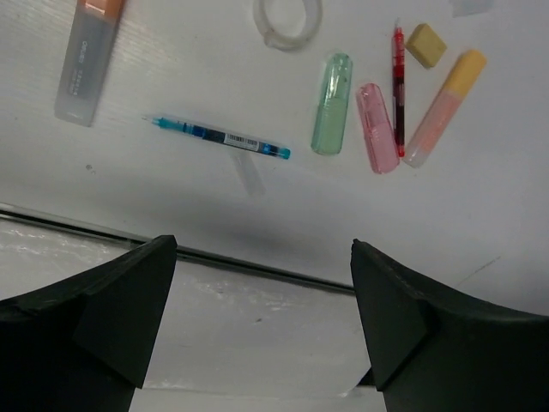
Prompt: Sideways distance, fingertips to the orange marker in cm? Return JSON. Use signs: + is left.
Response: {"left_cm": 12.7}

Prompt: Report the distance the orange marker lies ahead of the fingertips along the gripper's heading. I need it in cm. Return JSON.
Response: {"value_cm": 14.6}

